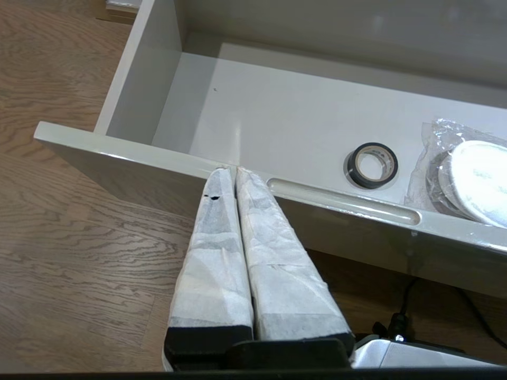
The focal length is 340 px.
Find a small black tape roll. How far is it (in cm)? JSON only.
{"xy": [377, 149], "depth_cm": 49.2}
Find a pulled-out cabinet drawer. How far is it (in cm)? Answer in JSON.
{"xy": [231, 96], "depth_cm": 54.9}
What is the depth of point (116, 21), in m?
1.102
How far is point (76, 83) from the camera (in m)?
1.054
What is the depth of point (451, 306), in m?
0.797
